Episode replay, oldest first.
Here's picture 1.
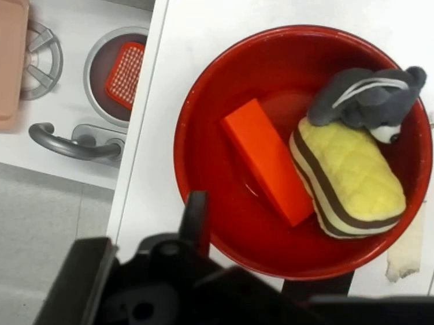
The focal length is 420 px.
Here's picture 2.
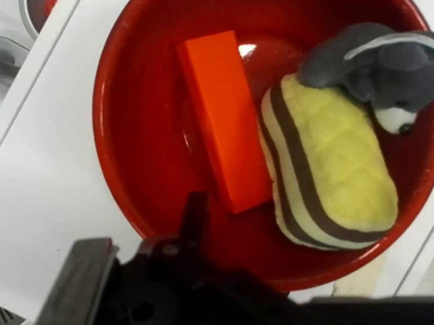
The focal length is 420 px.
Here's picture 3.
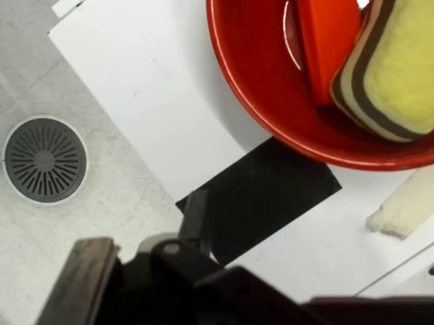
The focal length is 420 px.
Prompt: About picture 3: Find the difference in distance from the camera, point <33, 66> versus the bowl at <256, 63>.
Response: Roughly 96.4 cm

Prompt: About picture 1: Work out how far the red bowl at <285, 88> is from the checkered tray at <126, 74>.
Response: Roughly 49.0 cm

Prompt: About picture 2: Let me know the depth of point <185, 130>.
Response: Roughly 24.2 cm

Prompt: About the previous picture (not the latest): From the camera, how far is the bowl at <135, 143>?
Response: Roughly 21.1 cm

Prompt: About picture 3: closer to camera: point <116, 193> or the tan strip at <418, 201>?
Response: The tan strip at <418, 201>

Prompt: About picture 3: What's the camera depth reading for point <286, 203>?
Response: Roughly 25.9 cm

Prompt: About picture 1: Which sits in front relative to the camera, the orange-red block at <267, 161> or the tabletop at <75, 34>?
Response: The orange-red block

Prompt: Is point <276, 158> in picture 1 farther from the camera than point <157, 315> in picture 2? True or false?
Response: True

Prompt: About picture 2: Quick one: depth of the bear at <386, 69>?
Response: Roughly 16.7 cm

